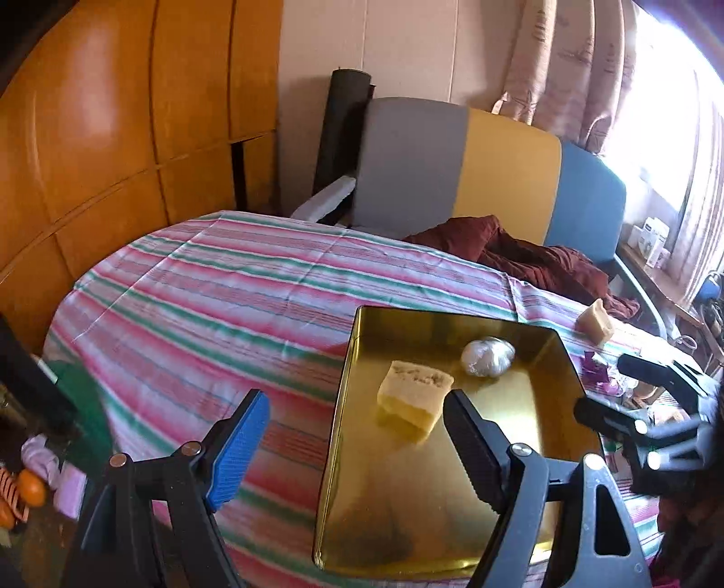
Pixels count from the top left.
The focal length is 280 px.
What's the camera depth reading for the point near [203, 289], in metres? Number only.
0.416
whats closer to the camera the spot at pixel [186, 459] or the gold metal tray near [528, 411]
spot at pixel [186, 459]
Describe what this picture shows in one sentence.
Black and blue gripper jaws reach toward a shiny gold tray holding a pale yellow block and a silvery crumpled item, on a striped cloth in front of a grey, yellow and blue chair back.
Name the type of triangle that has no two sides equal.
A scalene triangle
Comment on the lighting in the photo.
Bright light from the window at the upper right washes out that corner of the picture.
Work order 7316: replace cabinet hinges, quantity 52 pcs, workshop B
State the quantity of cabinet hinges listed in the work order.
The work order lists 52 pcs.
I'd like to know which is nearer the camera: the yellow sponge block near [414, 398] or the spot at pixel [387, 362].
yellow sponge block near [414, 398]
